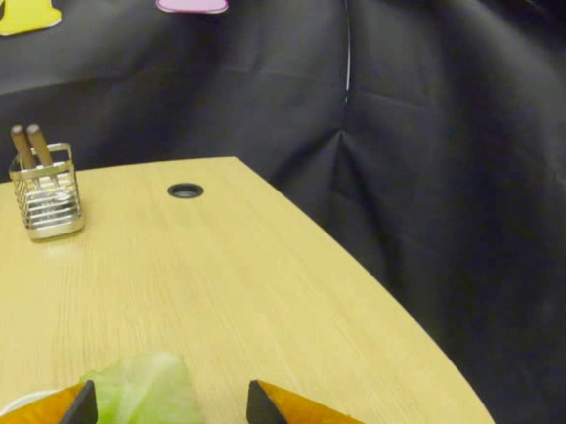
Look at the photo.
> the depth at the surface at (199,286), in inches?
The depth is 11.4 in.
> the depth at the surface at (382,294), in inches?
The depth is 12.5 in.
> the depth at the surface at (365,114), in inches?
The depth is 30.4 in.
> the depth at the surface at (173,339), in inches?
The depth is 8.7 in.
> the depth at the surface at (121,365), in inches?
The depth is 6.9 in.
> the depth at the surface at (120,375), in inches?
The depth is 6.5 in.
